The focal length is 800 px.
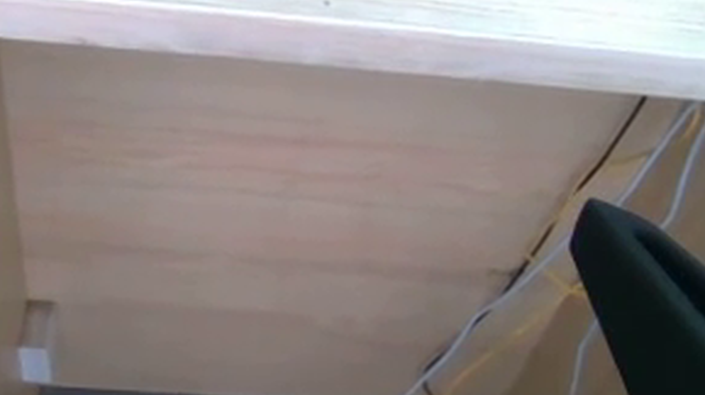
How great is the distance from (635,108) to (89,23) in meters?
0.830

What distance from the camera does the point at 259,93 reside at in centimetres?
89.6

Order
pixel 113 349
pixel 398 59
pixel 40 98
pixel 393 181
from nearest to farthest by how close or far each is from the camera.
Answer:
pixel 398 59 < pixel 40 98 < pixel 393 181 < pixel 113 349

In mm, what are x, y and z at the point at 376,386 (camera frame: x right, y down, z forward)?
(35, 295, 1283)

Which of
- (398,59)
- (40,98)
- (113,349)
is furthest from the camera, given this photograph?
(113,349)

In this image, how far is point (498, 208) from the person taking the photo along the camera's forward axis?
1.057 m

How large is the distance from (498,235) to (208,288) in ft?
1.259

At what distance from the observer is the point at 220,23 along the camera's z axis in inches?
9.73

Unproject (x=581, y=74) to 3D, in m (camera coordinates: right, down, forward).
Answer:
(0.070, -0.038, 0.274)

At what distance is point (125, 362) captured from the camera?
1.186 metres

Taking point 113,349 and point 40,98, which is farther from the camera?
point 113,349

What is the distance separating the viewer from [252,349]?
3.912 feet

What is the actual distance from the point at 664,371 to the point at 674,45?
19.7cm

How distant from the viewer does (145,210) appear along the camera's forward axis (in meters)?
0.985

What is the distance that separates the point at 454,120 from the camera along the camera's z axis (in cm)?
95.6

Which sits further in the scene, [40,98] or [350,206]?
[350,206]

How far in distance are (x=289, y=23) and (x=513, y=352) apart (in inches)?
42.01

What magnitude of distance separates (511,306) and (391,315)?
6.41 inches

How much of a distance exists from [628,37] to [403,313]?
35.85 inches

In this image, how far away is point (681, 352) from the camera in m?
0.114

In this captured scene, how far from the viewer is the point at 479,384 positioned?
4.246 feet

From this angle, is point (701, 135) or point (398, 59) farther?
point (701, 135)

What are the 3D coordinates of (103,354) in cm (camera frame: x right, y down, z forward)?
(-36.8, 23.3, 116.6)
